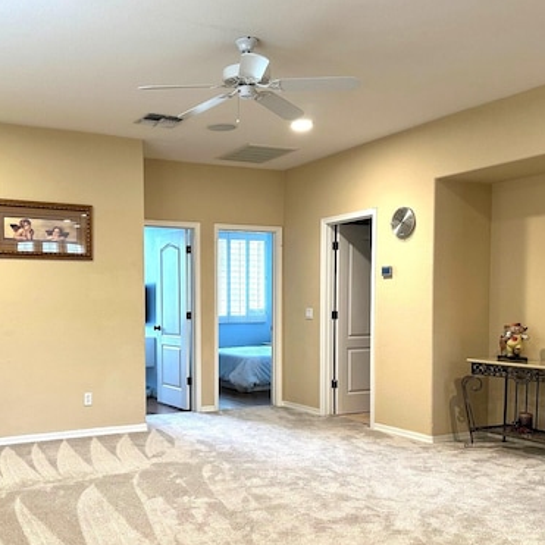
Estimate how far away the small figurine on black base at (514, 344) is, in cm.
509.8
